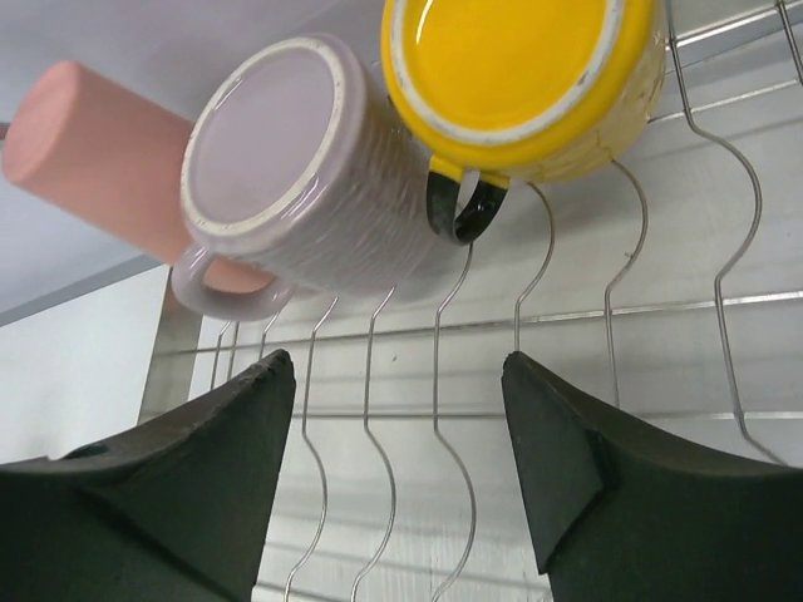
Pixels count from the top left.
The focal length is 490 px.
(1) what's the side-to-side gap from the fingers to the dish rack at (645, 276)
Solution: Right: 118 millimetres.
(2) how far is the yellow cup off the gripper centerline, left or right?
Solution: Right: 39 millimetres.
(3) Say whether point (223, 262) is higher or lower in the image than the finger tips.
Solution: Higher.
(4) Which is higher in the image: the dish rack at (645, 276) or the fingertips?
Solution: The dish rack at (645, 276).
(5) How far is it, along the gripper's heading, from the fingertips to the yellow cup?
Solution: Approx. 57 millimetres.
